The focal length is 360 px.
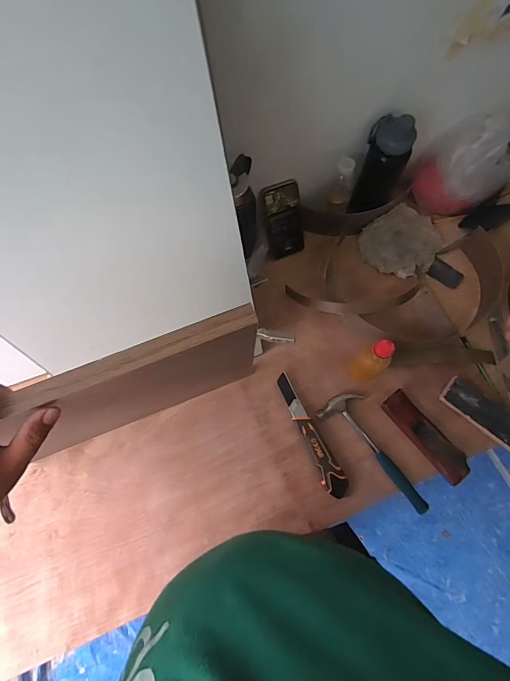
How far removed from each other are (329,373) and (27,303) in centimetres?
54.0

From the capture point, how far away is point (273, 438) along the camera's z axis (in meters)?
0.720

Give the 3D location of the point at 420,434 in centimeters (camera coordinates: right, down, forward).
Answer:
(31.1, 17.7, 68.4)

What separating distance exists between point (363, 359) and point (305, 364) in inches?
5.23

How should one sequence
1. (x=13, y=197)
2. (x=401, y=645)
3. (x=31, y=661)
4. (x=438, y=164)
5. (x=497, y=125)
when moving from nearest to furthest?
1. (x=401, y=645)
2. (x=13, y=197)
3. (x=31, y=661)
4. (x=497, y=125)
5. (x=438, y=164)

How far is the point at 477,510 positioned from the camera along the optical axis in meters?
1.203

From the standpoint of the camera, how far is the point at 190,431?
723mm

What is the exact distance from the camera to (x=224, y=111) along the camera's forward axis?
2.804 feet

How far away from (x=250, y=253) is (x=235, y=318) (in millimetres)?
417

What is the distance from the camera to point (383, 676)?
0.657 ft

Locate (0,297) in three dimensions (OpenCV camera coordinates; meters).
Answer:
(-0.312, -0.053, 0.446)

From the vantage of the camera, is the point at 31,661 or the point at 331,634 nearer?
the point at 331,634

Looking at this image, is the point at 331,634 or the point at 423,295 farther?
the point at 423,295

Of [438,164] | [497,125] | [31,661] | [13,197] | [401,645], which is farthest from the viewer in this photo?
[438,164]

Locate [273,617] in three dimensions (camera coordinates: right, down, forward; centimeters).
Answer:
(1.3, 19.5, 25.6)

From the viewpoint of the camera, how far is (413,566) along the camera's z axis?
3.844 ft

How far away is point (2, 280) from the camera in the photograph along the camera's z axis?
17.19 inches

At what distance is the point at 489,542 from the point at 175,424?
1.126 metres

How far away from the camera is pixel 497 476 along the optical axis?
120.6 cm

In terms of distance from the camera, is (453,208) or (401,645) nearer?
(401,645)

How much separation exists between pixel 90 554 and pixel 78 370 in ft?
1.708

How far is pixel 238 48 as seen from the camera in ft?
2.629

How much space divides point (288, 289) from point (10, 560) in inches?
29.31
